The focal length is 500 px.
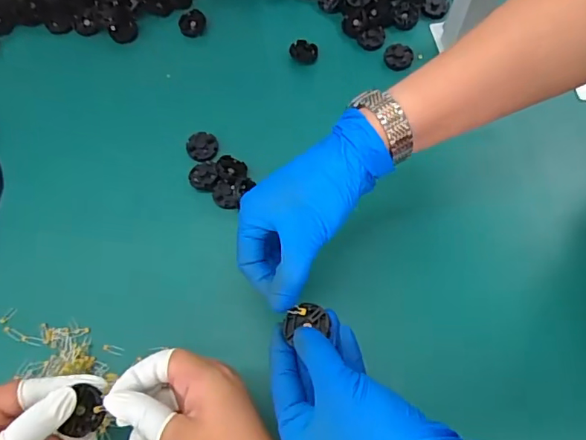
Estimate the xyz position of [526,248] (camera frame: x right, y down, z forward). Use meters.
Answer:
(0.235, 0.029, 0.509)

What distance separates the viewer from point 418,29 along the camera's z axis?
583 millimetres

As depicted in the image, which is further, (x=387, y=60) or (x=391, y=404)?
(x=387, y=60)

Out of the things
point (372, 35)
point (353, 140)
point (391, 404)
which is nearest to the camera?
point (391, 404)

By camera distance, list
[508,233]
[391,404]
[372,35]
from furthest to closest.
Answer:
[372,35]
[508,233]
[391,404]

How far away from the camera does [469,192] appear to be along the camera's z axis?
0.525 metres

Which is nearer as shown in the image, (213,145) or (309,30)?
(213,145)

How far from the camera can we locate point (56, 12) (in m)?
0.582

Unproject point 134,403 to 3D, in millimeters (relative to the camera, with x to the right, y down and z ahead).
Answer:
(-100, 116, 319)

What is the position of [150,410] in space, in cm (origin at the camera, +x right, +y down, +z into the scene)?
(-8.9, 11.9, 31.6)

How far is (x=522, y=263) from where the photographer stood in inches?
20.03

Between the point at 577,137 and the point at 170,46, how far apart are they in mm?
460

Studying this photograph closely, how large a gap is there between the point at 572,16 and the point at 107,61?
0.488 m

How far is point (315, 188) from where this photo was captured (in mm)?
330

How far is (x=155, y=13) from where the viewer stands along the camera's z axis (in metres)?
0.592

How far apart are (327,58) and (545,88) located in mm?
279

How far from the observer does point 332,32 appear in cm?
58.4

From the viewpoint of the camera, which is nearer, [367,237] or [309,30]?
[367,237]

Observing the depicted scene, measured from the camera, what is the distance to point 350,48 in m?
0.575

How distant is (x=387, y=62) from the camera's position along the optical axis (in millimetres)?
561

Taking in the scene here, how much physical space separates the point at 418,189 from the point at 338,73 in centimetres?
16.4

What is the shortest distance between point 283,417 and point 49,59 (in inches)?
20.23

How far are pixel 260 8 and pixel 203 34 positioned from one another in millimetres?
78
